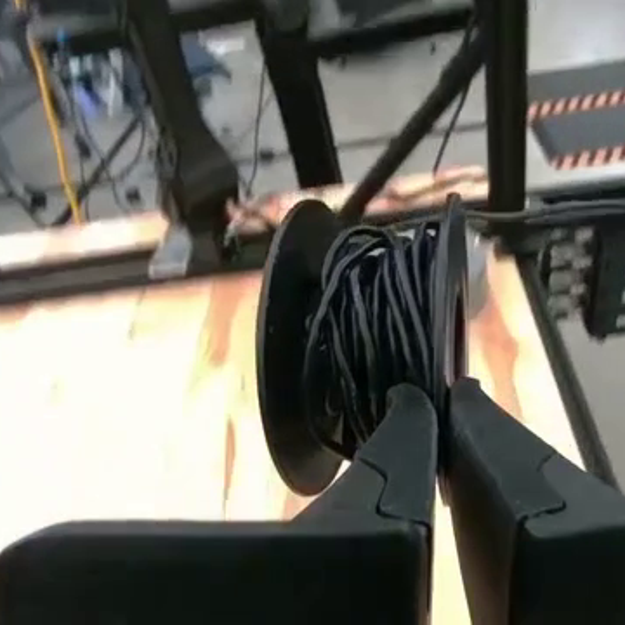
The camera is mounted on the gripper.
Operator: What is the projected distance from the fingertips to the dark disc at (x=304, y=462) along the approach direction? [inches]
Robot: 0.5
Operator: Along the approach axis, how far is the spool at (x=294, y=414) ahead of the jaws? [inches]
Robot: 0.5
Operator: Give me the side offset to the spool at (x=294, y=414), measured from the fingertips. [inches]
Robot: left by 1.2
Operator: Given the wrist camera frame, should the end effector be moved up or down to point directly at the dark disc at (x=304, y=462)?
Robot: down
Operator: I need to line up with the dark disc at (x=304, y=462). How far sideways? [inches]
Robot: left by 1.1
